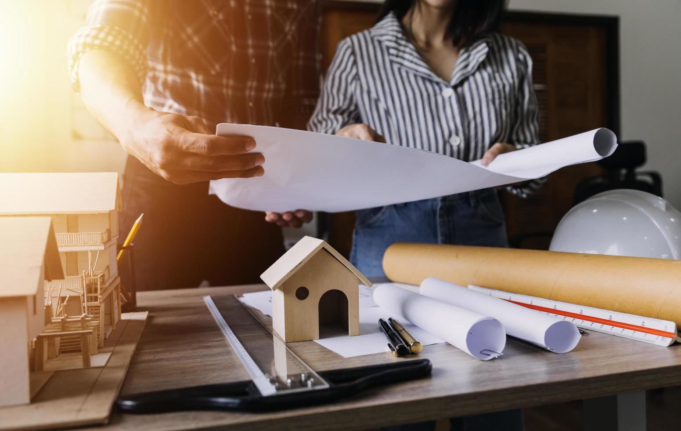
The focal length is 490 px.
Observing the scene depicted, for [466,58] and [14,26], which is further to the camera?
[14,26]

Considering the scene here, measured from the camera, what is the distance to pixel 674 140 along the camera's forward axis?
3.70 metres

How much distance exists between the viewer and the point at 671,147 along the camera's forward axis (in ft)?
12.1

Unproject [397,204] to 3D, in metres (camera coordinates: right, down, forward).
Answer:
(0.14, -0.03, 1.16)

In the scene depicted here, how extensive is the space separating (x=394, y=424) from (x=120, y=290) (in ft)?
1.77

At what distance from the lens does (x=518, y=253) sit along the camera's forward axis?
79cm

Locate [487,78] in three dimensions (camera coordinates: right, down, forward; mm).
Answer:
(357, -334, 1184)

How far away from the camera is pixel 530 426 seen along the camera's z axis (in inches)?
82.3

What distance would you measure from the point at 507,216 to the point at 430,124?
2.44 meters

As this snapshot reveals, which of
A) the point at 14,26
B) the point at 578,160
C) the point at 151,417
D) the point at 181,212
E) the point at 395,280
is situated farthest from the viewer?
the point at 14,26

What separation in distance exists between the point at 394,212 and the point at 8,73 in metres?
2.42

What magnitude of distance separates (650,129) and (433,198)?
3399mm

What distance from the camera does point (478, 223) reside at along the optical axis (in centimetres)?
116

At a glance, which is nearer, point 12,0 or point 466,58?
point 466,58

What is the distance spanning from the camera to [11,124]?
8.36ft

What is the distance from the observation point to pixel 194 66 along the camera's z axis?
117 centimetres

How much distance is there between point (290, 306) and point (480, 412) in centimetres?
25

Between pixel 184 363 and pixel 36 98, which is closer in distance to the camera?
pixel 184 363

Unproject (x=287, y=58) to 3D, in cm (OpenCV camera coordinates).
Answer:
(-15, -43, 135)

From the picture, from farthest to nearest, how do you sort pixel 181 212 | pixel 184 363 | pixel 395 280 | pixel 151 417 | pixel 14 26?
pixel 14 26 → pixel 181 212 → pixel 395 280 → pixel 184 363 → pixel 151 417

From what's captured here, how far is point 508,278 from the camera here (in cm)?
76

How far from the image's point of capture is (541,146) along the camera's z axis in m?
0.69

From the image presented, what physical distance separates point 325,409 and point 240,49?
1059 mm
